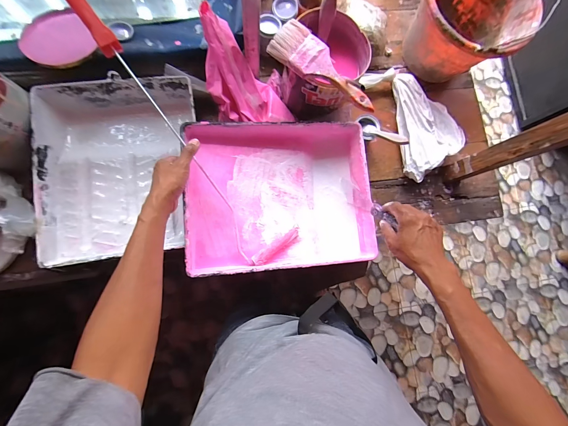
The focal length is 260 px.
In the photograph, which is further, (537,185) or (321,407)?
(537,185)

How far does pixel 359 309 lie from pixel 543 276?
1.078 metres

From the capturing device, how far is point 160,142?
1.863ft

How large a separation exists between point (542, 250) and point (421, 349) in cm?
91.5

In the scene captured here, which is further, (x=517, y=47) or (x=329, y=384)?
(x=517, y=47)

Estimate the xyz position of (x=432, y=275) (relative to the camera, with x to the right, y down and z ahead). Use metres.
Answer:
(0.205, 0.086, 0.360)

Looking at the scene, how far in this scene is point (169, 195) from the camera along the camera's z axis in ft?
1.283

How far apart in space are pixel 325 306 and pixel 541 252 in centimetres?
172.4

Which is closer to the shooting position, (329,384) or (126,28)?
(329,384)

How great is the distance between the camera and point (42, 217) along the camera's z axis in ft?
1.556

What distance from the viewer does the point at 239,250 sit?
484 mm

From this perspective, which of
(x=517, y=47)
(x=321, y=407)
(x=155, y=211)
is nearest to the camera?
(x=321, y=407)

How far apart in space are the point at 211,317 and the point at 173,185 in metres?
1.023

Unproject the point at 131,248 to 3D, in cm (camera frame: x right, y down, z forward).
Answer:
(-19.3, 4.5, 33.1)

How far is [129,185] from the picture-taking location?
527mm

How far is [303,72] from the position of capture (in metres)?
0.437

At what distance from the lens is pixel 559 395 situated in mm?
1409

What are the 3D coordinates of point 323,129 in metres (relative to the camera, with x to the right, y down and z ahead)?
(0.081, -0.171, 0.533)

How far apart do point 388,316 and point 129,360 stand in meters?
1.314

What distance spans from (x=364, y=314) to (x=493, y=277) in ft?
2.458

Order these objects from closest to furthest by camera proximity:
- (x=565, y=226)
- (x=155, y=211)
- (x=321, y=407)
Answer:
(x=321, y=407) → (x=155, y=211) → (x=565, y=226)

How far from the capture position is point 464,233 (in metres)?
1.421

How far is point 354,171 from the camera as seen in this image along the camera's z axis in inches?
22.23
